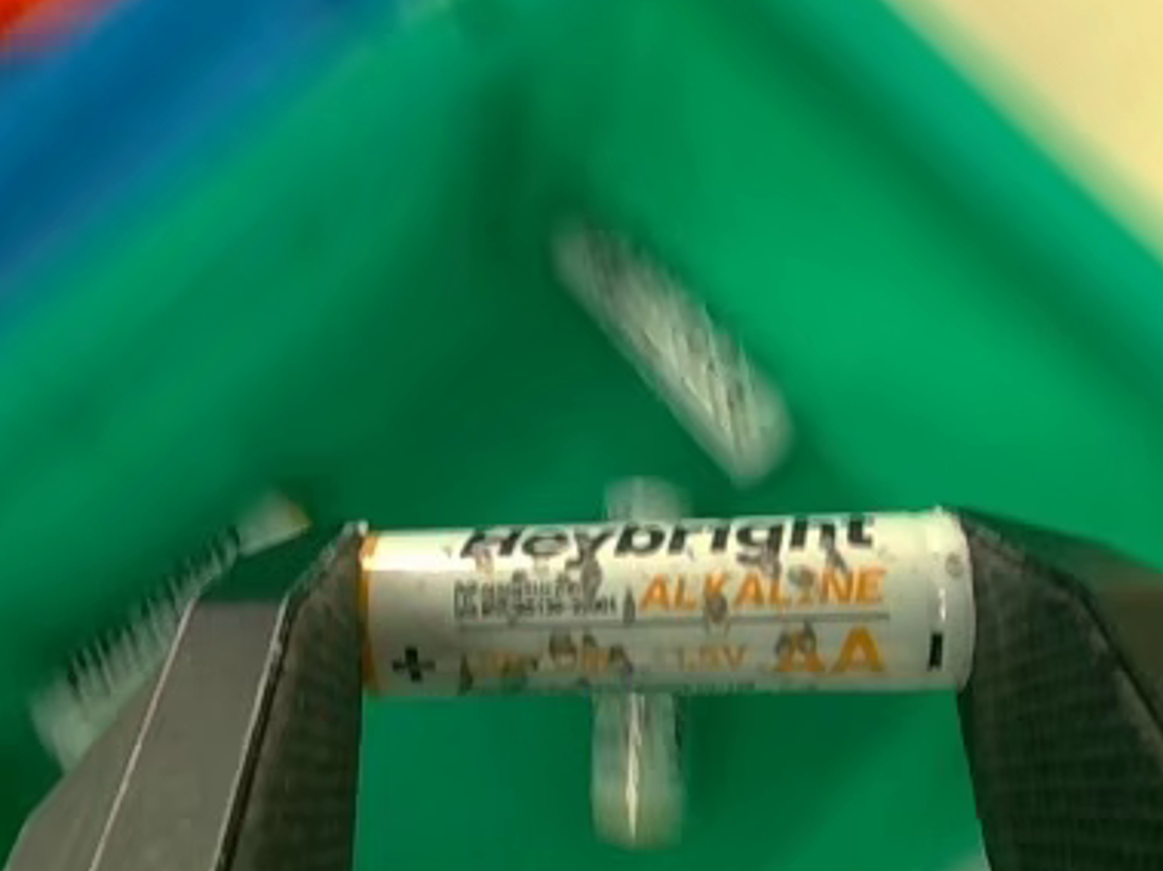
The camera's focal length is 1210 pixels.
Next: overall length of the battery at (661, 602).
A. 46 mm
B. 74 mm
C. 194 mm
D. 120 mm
A. 46 mm
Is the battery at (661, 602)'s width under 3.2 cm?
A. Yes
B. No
A. Yes
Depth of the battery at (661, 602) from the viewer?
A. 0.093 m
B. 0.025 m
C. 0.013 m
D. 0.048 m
A. 0.093 m
